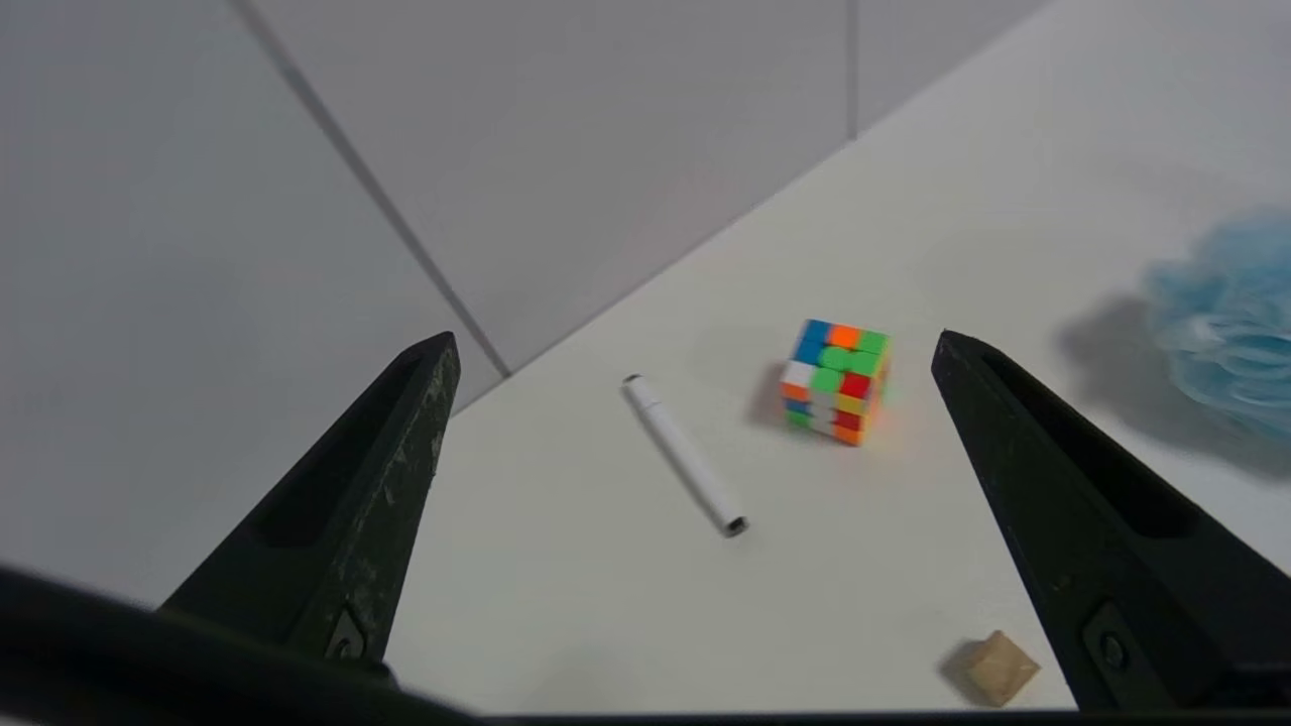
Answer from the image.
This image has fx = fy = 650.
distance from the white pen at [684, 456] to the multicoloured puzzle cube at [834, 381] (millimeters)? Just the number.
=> 121
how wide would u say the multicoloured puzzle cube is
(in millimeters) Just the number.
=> 61
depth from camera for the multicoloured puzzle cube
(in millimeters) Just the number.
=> 412
